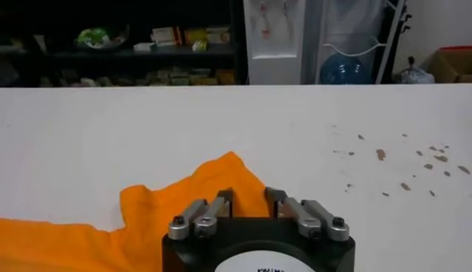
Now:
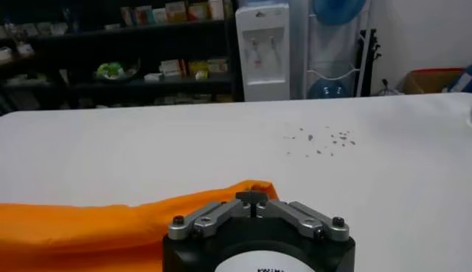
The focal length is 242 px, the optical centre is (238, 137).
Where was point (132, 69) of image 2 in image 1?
[120, 36]
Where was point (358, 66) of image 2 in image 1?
[384, 41]
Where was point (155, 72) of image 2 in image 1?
[146, 41]
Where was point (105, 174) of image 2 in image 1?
[28, 213]
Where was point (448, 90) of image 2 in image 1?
out of view
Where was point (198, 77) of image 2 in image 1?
[195, 49]
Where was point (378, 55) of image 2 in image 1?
[406, 27]
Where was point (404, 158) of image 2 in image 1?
out of view
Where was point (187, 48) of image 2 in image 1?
[183, 13]
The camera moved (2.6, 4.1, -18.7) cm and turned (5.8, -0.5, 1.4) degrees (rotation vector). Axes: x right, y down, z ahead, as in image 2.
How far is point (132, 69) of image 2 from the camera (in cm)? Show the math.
In image 1: (120, 36)
Lens distortion: small
Corrected for the turn = (120, 36) rotated by (-5.8, 0.5, -1.4) degrees = (125, 67)
Disparity in x = 125 - 132 = -7 px, too small to triangulate
Depth by eye ≈ 191.8 cm
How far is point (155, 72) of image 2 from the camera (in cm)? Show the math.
In image 1: (146, 41)
Lens distortion: small
Corrected for the turn = (146, 41) rotated by (-5.8, 0.5, -1.4) degrees = (149, 71)
Disparity in x = 149 - 155 = -6 px, too small to triangulate
Depth by eye ≈ 204.2 cm
